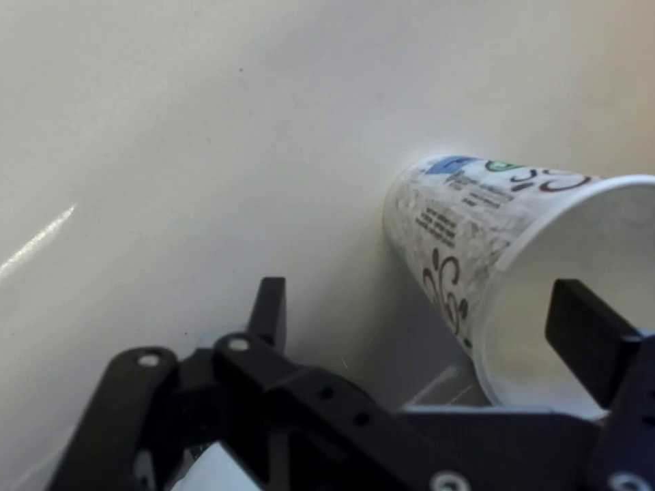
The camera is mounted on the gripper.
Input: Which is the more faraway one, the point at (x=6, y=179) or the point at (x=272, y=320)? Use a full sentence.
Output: Measured from the camera, the farther of the point at (x=6, y=179) and the point at (x=272, y=320) is the point at (x=6, y=179).
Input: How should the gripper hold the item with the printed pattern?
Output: Gently, so it isn't crushed
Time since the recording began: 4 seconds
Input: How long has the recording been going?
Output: 4 seconds
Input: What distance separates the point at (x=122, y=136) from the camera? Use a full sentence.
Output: The point at (x=122, y=136) has a depth from the camera of 0.211 m.
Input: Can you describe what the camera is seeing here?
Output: A white paper cup with printed swirls and text lies on its side on a smooth, shiny pale surface. Black gripper parts with silver screws reach in from the bottom of the view. A bright streak of reflected light shows at the left.
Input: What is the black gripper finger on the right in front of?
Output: The cup's open mouth
